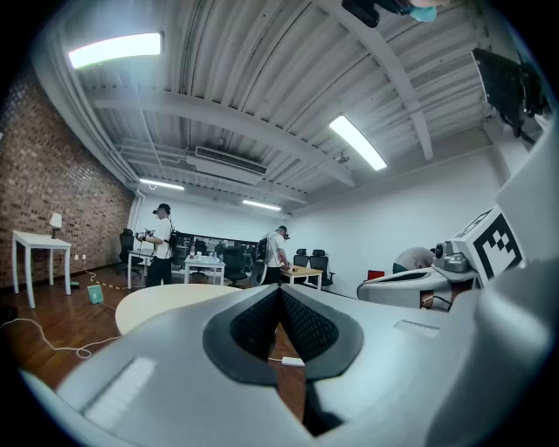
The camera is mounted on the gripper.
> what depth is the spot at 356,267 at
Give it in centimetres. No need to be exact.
Approx. 265cm
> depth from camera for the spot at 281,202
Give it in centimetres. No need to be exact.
Approx. 511cm
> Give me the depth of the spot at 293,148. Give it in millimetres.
Approx. 1901mm
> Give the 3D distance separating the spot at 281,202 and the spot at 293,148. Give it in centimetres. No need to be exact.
Approx. 323cm
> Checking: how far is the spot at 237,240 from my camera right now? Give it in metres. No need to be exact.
Approx. 4.80m
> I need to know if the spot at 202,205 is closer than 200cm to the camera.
Nope
